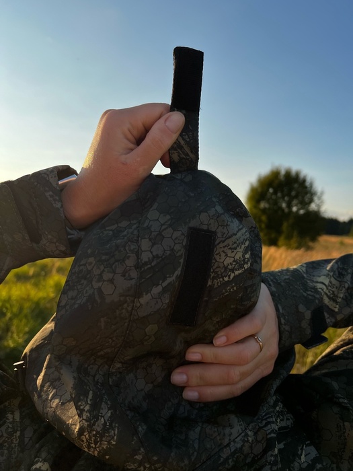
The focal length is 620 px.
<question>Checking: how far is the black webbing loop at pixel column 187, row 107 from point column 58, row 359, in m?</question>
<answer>0.237</answer>
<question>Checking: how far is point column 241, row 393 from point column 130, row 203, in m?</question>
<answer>0.207</answer>
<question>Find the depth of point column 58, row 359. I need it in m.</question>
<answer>0.502</answer>
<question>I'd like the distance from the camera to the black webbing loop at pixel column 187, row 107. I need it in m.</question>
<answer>0.530</answer>
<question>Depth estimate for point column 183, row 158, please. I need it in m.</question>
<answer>0.537</answer>
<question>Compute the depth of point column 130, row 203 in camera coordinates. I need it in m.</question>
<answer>0.518</answer>
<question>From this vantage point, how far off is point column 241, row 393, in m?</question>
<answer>0.571</answer>
